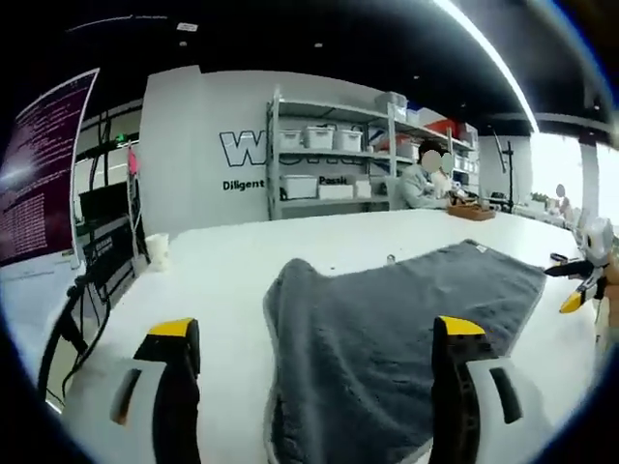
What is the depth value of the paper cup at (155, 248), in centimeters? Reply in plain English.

Relative to the camera, the paper cup at (155, 248) sits at a depth of 40 cm.

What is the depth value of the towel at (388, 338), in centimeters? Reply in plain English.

Relative to the camera, the towel at (388, 338) sits at a depth of 22 cm.

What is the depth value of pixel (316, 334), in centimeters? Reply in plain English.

Relative to the camera, pixel (316, 334) sits at a depth of 24 cm.

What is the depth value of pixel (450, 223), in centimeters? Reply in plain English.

Relative to the camera, pixel (450, 223) sits at a depth of 86 cm.

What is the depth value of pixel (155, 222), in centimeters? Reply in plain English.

Relative to the camera, pixel (155, 222) sits at a depth of 194 cm.

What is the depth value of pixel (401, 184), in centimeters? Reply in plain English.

Relative to the camera, pixel (401, 184) sits at a depth of 150 cm.

